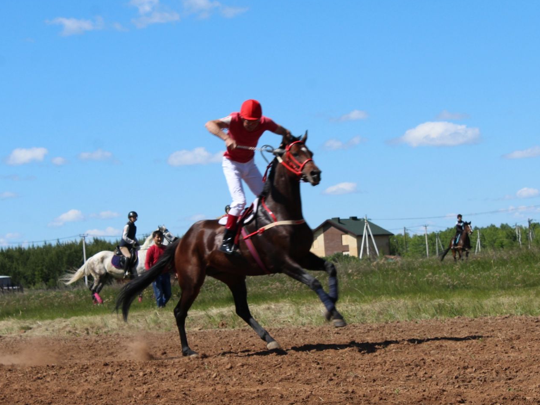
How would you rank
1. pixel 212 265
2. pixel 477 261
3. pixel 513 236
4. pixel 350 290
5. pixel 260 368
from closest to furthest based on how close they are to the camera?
1. pixel 260 368
2. pixel 212 265
3. pixel 350 290
4. pixel 477 261
5. pixel 513 236

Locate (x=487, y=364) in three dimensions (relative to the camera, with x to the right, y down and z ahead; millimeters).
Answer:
(2099, 1567, 7816)

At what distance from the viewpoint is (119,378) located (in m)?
8.62

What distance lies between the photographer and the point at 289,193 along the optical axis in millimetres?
9502

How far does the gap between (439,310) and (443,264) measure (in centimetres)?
992

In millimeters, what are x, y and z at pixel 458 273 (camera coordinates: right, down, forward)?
(4873, 1844, 20895)

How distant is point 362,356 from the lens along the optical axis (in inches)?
348

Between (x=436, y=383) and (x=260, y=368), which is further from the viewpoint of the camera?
(x=260, y=368)

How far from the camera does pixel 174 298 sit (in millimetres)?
20537

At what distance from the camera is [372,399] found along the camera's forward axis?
22.2ft

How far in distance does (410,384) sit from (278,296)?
1235 centimetres

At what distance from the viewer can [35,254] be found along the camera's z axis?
219 feet

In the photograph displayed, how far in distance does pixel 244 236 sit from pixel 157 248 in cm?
1021

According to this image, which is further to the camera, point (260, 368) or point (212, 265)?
point (212, 265)

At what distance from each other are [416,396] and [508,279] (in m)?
13.0

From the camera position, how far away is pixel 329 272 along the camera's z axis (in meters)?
9.02

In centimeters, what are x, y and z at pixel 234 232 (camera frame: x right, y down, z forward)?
(-43, 37, 988)

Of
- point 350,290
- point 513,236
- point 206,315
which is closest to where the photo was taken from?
point 206,315

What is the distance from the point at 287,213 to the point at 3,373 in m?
3.88

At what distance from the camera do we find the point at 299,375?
7981 mm

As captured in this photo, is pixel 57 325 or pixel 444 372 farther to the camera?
pixel 57 325

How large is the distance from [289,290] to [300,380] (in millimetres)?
12763

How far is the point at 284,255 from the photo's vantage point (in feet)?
30.8
